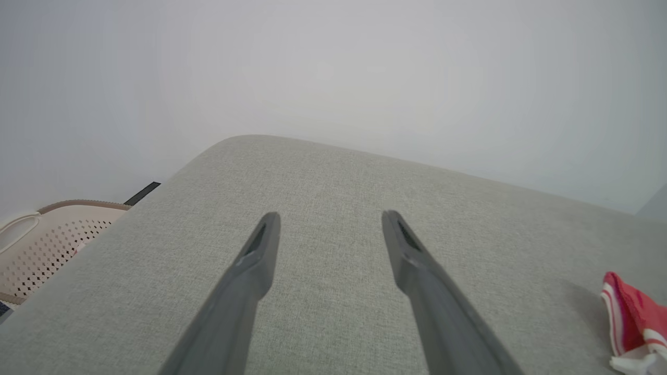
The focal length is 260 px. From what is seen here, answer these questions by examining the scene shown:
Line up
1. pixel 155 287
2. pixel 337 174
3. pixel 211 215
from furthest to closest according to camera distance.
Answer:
pixel 337 174 → pixel 211 215 → pixel 155 287

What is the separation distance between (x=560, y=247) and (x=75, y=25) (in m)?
1.013

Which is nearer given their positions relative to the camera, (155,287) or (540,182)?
(155,287)

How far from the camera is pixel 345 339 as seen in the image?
0.622 ft

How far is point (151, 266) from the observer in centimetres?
22.6

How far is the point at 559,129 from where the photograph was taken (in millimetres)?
546

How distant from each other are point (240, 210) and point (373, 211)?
6.29 inches

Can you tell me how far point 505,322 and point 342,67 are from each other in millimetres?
508

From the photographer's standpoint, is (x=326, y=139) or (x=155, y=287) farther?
(x=326, y=139)

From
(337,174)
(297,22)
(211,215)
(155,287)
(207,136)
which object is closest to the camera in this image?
(155,287)

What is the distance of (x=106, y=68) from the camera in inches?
24.09

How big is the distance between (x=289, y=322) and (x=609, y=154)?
2.583ft

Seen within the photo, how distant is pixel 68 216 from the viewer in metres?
0.595

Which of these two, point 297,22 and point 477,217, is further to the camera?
point 297,22

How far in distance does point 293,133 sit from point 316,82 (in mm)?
139

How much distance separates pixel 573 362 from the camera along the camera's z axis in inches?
7.46

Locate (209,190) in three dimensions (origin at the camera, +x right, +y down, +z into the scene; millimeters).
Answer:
(-157, 15, 329)

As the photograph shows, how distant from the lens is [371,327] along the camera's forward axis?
199mm

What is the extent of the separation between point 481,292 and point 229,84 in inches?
24.49

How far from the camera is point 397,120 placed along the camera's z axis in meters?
0.587

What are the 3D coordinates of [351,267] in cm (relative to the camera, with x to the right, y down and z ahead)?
(2.0, 8.4, 24.2)

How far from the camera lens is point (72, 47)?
23.04 inches

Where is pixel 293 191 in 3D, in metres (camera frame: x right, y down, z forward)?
(-0.049, 0.016, 0.337)
